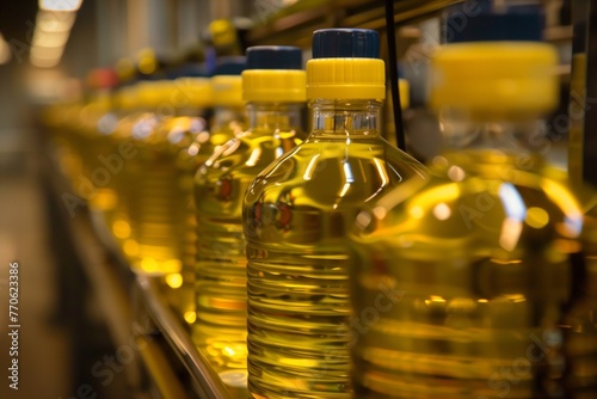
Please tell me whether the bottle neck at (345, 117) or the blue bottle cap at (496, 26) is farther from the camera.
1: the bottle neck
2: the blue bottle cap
1
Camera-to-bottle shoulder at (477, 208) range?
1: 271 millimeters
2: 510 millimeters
2
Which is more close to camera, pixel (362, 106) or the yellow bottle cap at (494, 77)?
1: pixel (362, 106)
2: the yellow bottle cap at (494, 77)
2
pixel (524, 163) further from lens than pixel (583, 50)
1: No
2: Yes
1
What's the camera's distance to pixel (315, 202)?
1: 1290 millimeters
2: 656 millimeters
2
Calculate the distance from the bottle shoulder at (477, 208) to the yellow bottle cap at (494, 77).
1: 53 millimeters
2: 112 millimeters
1
